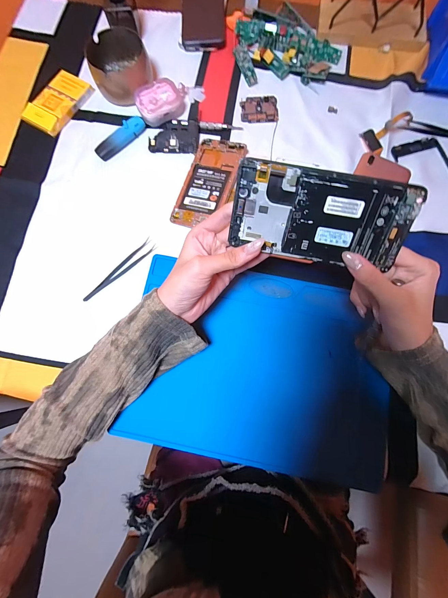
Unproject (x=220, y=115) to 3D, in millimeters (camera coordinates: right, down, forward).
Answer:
(-5, -281, 400)

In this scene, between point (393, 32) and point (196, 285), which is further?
point (393, 32)

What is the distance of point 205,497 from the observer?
1.293 feet

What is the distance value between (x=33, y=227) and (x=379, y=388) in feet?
1.648

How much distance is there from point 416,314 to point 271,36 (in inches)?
18.42

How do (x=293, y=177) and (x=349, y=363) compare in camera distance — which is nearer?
(x=293, y=177)

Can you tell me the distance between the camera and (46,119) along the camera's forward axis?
382 mm

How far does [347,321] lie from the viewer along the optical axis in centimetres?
31.6

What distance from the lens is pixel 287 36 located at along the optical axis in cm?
41.3

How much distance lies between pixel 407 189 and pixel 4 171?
51.1 cm

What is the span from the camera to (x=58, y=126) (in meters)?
0.390

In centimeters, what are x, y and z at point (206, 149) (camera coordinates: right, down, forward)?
(-2.6, -21.7, 37.9)

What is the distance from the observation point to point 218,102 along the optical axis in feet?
1.335

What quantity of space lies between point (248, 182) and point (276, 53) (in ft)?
1.202

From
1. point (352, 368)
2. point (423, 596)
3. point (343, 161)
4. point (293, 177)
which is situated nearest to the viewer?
point (293, 177)

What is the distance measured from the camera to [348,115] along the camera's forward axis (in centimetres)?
39.6

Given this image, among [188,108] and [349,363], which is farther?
[188,108]

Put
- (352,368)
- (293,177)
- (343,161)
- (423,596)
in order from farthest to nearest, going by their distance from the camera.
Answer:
(423,596), (343,161), (352,368), (293,177)

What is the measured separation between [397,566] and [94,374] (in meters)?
0.789

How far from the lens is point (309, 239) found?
0.759 ft

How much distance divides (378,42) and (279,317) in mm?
476

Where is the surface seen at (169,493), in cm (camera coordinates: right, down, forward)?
(-8.9, 31.9, 42.7)

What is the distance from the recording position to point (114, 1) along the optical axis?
393 mm
